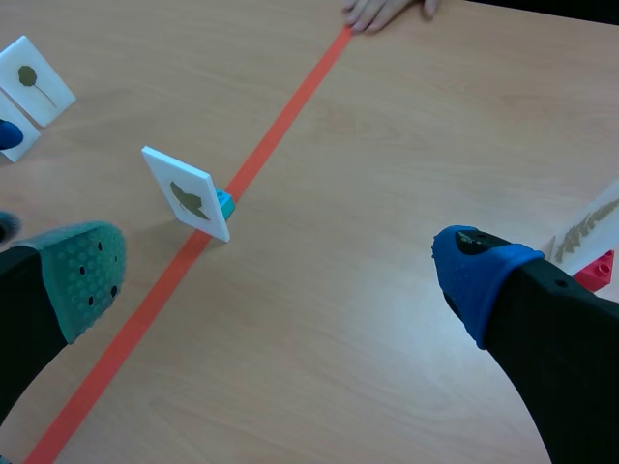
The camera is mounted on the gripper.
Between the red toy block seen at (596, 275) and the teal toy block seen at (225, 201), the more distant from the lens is the teal toy block.
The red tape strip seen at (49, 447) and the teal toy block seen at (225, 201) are 23.6 centimetres apart.
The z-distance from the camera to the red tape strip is 27.8 centimetres.
